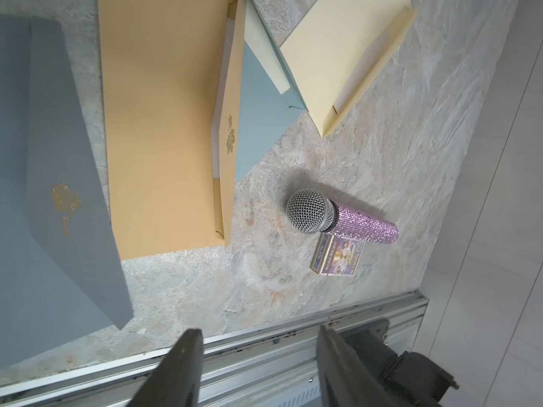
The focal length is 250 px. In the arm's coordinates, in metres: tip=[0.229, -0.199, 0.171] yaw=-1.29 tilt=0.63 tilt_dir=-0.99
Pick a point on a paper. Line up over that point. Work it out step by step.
Paper: pixel (165, 8)
Spot straight below the gripper: (159, 213)
Error right in the image ~ 0.020 m
Error up in the image ~ 0.150 m
Image right, in the arm's axes = (cos(yaw), sin(yaw)) = (cos(-1.29), sin(-1.29)) = (0.277, -0.961)
Image up, in the arm's axes = (-sin(yaw), cos(yaw)) = (0.961, 0.277)
Move = error right * image right + error up * image up = 0.020 * (0.277, -0.961) + 0.150 * (0.961, 0.277) = (0.150, 0.022) m
Target = tip + move = (0.229, -0.199) + (0.150, 0.022) = (0.379, -0.177) m
Distance to move = sqrt(0.150**2 + 0.022**2) = 0.152 m
Lined up already (within 0.02 m)? 0.152 >= 0.02, so no
